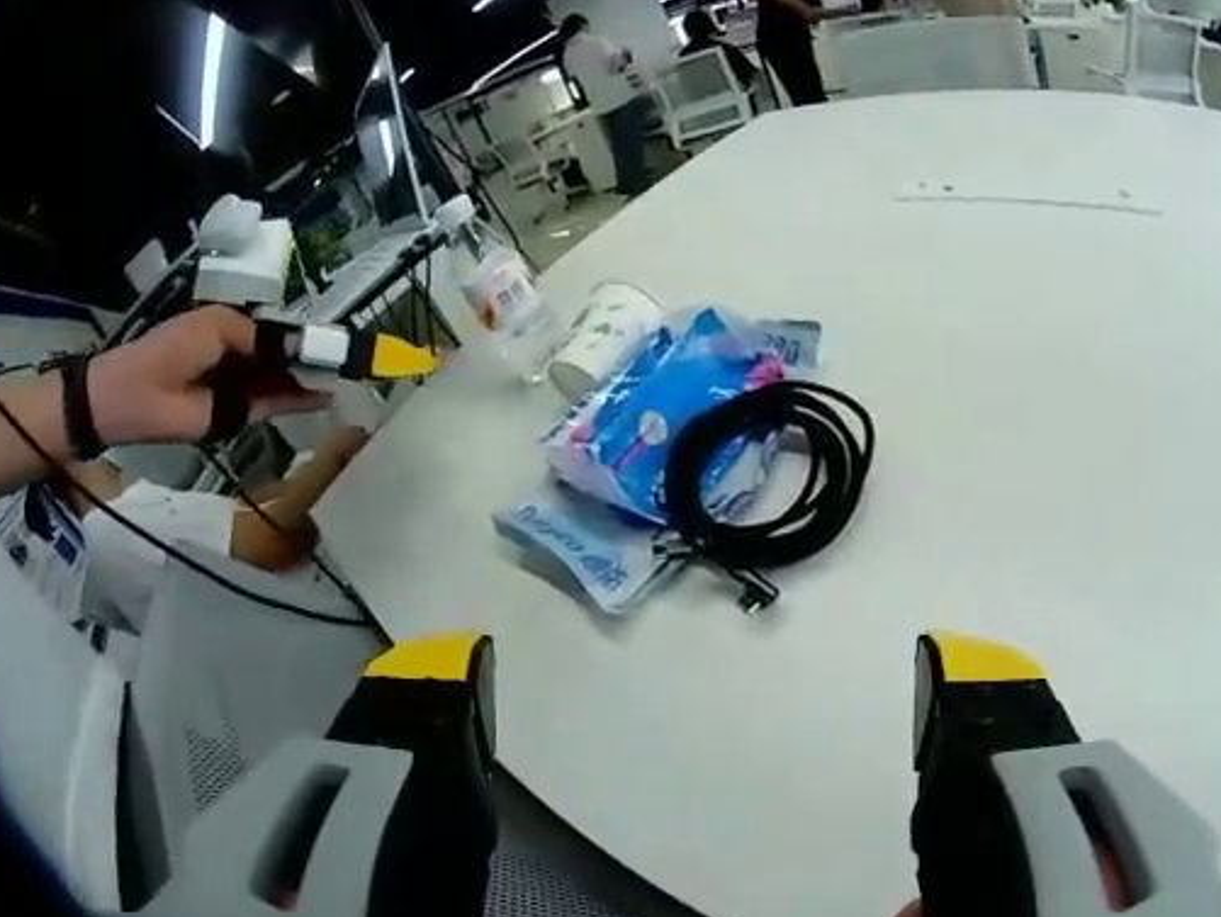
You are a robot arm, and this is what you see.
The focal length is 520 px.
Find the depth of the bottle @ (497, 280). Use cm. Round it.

39 cm.

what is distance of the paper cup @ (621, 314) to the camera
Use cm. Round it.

36 cm.

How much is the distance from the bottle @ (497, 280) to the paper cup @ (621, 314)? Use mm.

115 mm.

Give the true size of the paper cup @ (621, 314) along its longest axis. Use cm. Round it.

9 cm.

